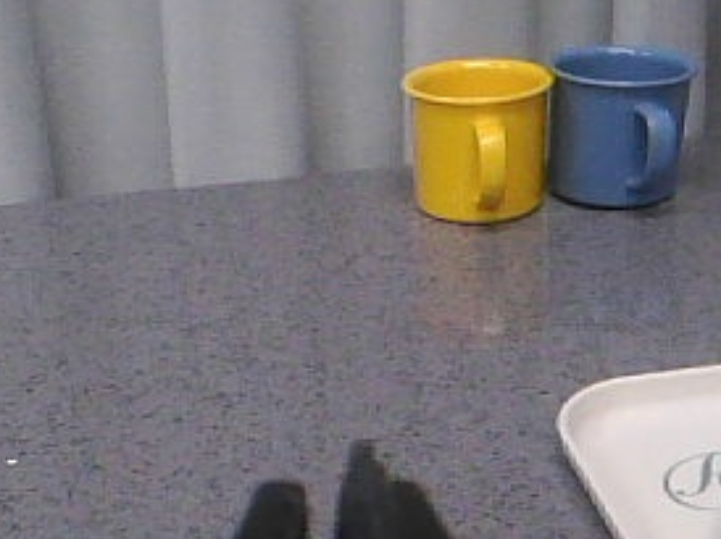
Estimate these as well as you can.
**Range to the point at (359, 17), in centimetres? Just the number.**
73.0

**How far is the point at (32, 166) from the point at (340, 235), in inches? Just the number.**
7.3

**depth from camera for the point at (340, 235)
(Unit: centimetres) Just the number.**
66.0

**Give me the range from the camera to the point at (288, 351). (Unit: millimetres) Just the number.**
541

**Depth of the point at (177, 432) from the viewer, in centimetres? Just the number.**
48.3

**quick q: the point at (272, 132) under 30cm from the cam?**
no

